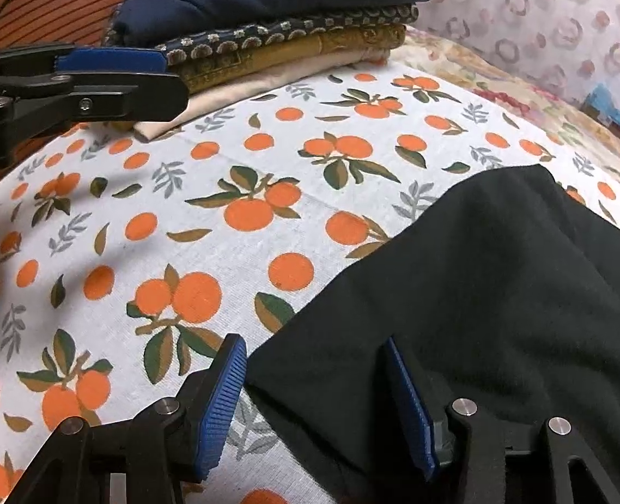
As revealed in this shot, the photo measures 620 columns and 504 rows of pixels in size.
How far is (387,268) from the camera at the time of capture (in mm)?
135

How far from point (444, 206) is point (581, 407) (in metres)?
0.107

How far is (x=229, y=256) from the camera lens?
0.159 meters

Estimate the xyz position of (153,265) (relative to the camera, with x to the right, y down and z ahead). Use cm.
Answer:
(-7.8, 0.7, 15.6)

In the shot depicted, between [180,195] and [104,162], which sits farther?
[104,162]

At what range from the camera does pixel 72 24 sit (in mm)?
474

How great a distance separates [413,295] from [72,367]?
0.156 metres

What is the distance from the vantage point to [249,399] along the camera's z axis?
117mm

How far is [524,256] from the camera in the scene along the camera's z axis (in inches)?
4.58

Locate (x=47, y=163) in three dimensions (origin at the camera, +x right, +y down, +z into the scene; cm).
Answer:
(-23.3, -7.9, 22.3)

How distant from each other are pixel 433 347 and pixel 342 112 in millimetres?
191

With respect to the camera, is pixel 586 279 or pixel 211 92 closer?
pixel 586 279

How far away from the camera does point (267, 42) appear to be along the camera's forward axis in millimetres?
225

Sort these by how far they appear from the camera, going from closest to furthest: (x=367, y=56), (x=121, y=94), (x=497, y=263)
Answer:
(x=121, y=94), (x=497, y=263), (x=367, y=56)

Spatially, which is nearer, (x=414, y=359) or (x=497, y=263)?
(x=414, y=359)

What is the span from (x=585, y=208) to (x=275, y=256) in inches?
7.49

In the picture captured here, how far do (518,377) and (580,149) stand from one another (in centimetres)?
103.9

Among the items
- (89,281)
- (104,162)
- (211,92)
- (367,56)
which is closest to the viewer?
(89,281)

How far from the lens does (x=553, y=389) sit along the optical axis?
9.0 centimetres

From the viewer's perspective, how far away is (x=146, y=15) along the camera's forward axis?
0.169 meters

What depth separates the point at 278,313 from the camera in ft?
0.461

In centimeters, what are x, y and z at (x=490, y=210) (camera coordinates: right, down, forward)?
(8.1, -1.9, 13.5)
